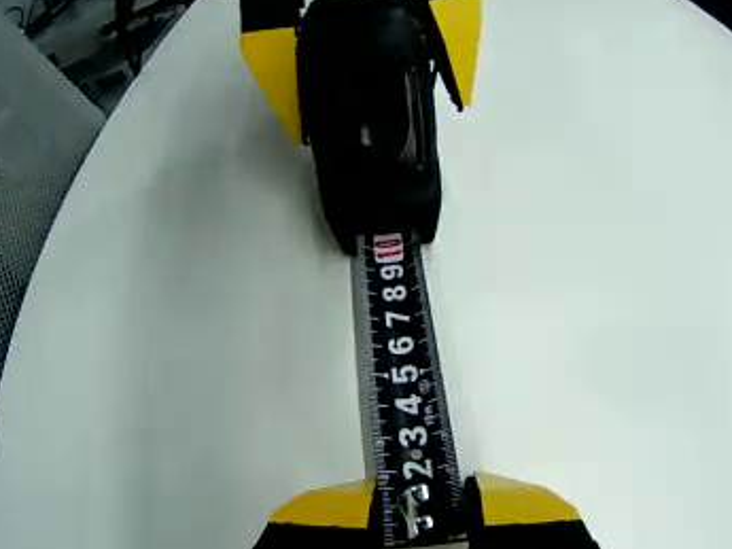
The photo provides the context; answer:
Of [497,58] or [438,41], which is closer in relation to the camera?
[438,41]

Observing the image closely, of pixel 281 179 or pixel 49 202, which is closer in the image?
pixel 281 179

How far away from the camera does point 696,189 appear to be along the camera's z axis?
174mm

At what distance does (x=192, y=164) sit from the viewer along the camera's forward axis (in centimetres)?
23.3

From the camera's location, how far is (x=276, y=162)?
22.1 centimetres

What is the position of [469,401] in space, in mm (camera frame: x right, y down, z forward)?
(33, 41, 137)

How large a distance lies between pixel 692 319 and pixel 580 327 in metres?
0.049

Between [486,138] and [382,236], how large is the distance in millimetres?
87

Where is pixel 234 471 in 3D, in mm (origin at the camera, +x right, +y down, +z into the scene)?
(-45, 65, 134)

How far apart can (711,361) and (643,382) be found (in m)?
0.032

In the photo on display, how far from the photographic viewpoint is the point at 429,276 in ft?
0.549

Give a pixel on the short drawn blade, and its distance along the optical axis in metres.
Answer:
(399, 367), 0.136 metres

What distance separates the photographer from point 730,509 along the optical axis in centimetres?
9.6

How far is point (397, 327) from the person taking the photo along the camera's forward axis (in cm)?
14.4

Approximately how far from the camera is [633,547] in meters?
0.099

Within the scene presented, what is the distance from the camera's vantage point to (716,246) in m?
0.154

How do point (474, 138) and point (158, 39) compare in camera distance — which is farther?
point (158, 39)

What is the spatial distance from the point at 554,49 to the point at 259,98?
19.9cm
